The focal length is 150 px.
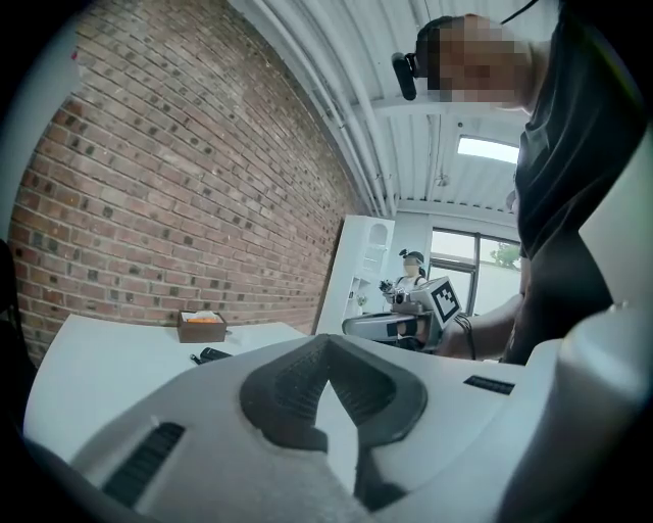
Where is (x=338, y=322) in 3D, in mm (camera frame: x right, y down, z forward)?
(119, 653, 1504)

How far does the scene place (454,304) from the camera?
0.648ft

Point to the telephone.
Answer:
(214, 354)

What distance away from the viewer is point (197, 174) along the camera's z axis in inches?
20.59

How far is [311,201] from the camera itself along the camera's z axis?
1.277 meters

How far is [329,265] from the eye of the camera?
5.642 ft

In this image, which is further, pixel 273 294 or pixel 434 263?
pixel 434 263

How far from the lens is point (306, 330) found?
1519 millimetres

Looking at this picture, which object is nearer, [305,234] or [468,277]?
[305,234]

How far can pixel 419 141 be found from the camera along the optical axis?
4.745ft

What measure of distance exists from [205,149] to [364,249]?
5.025ft

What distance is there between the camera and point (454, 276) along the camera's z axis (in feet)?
7.623

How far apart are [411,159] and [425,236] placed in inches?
52.81

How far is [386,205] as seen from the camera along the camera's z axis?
2.487 meters

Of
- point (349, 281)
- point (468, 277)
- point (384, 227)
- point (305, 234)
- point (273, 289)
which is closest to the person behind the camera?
point (273, 289)

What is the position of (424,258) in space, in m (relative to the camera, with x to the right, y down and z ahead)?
(1.690, 0.009, 2.388)

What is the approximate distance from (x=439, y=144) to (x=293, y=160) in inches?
69.34

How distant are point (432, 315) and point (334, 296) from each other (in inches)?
56.61
